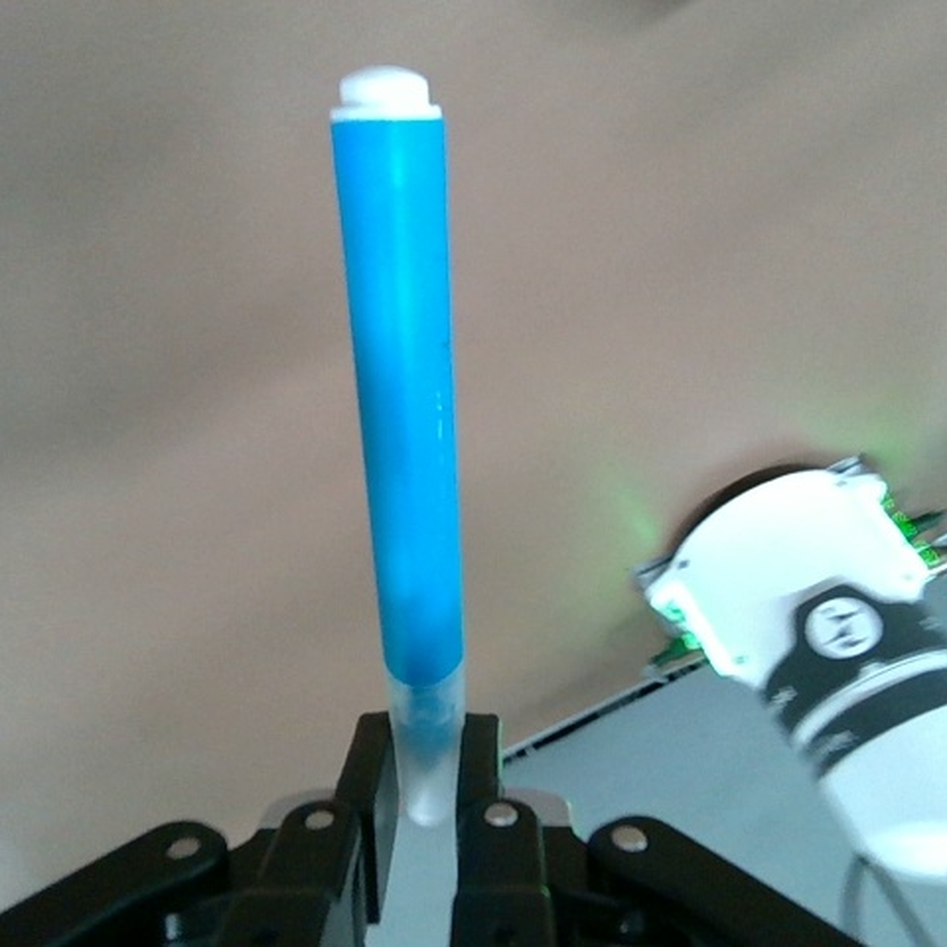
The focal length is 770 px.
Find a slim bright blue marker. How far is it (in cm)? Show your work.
Pixel: (403, 415)
Edges: (364, 449), (456, 444)
Size in the image = sqrt((456 - 364)^2 + (449 - 444)^2) = 92 px
True size ≈ 1.4 cm
Depth = focal length * true size / size in the image = 770 * 1.4 / 92 = 11.7 cm
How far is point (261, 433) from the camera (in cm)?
37.1
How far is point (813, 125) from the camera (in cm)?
34.2
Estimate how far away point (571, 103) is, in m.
0.301
